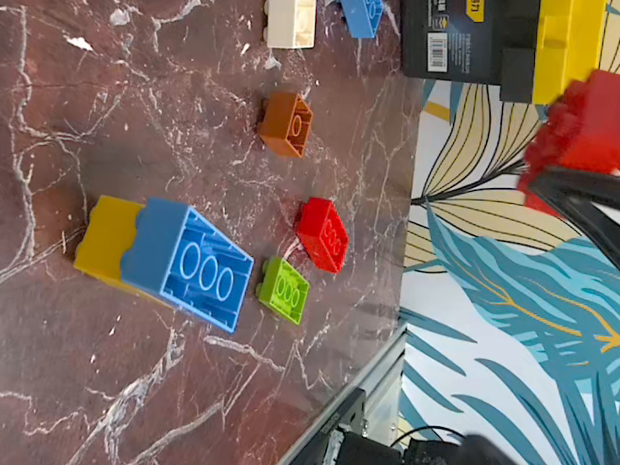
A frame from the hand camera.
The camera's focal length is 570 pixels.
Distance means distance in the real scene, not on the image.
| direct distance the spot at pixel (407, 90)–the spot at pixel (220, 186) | 429 mm. |
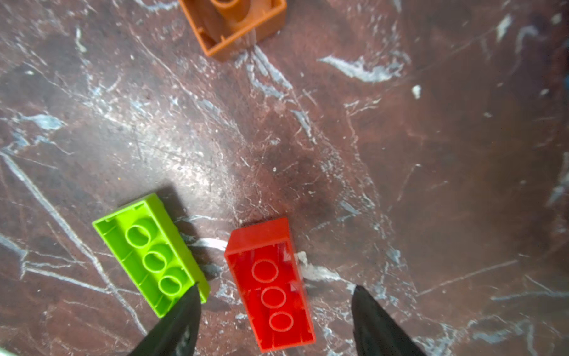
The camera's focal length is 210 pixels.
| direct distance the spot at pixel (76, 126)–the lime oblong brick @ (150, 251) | 70 mm. |
